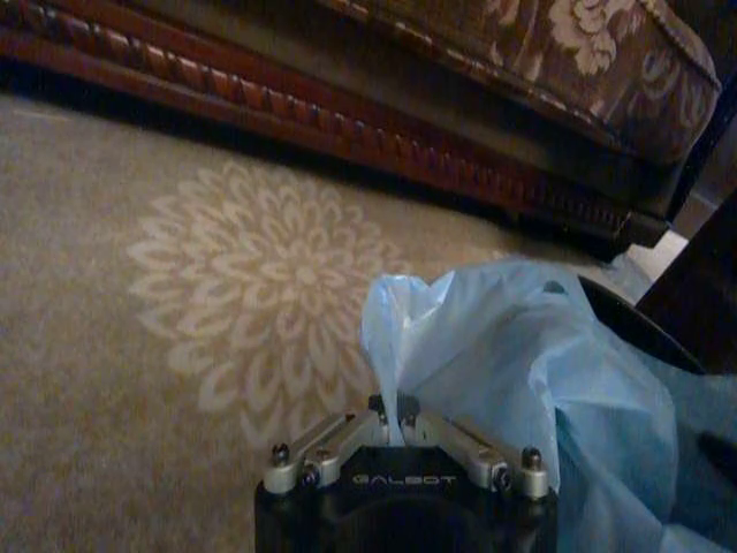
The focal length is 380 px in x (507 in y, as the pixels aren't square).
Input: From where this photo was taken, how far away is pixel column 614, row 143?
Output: 78.8 cm
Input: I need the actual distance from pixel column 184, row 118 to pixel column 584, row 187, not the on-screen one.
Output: 93.4 cm
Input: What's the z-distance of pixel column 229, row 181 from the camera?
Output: 61.1 cm
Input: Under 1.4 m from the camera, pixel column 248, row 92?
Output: Yes
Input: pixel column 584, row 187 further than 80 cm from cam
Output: Yes
